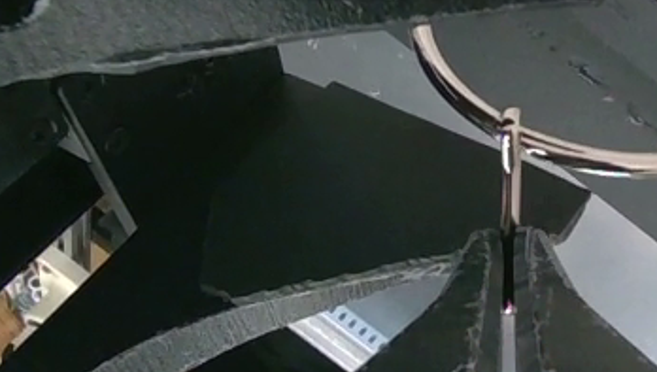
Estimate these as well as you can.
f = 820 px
pixel column 484, row 242 depth from viewpoint	0.128 m
est. distance pixel column 191, row 278 to pixel column 484, row 242	0.066 m
pixel column 208, row 89 depth estimate	0.185 m
pixel column 191, row 278 z distance from camera	0.171 m
farther object (pixel column 106, row 287 | pixel column 404, row 84)	Pixel column 404, row 84
spatial distance pixel column 106, row 287 to pixel column 574, row 269	0.376 m
